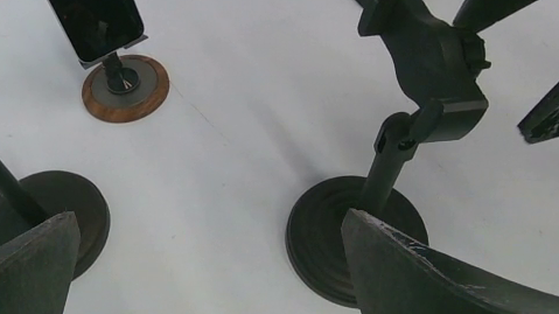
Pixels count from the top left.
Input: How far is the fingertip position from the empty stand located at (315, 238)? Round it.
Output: Distance is 23 cm.
